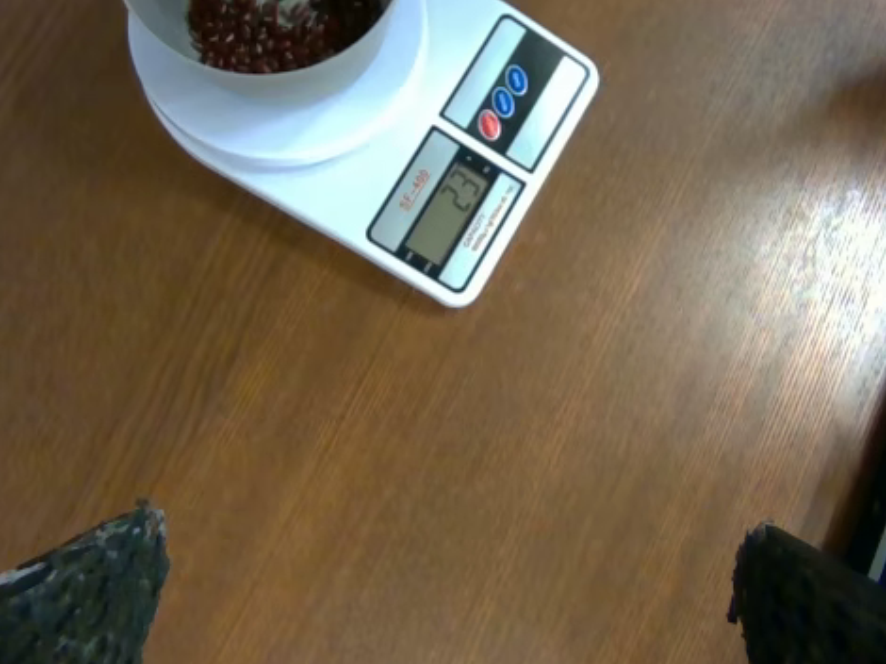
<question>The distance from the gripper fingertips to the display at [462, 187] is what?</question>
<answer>around 237 mm</answer>
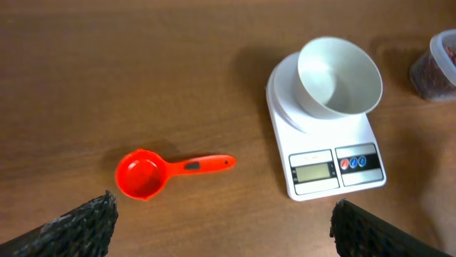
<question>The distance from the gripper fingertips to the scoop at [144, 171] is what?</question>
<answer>around 231 mm</answer>
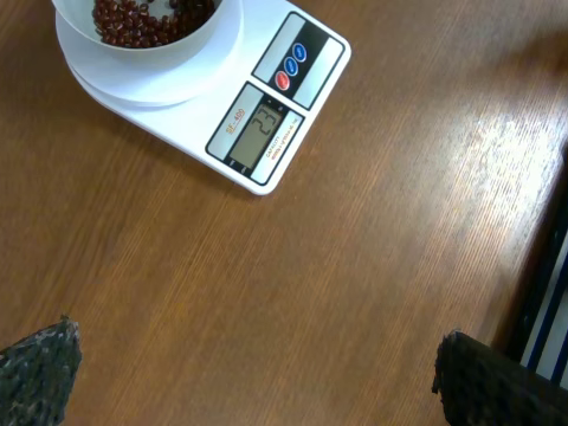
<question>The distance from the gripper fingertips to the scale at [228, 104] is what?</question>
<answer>around 241 mm</answer>
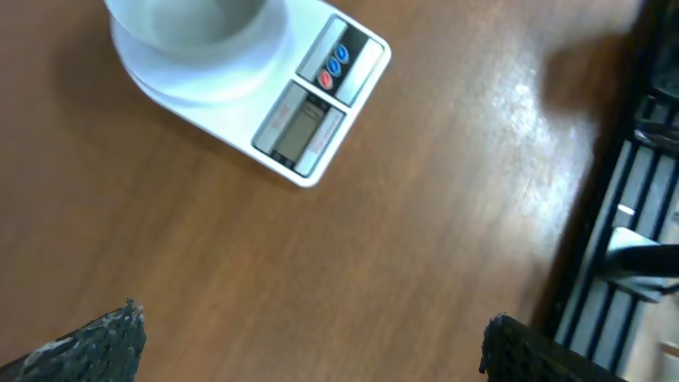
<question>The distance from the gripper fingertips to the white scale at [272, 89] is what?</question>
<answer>around 250 mm</answer>
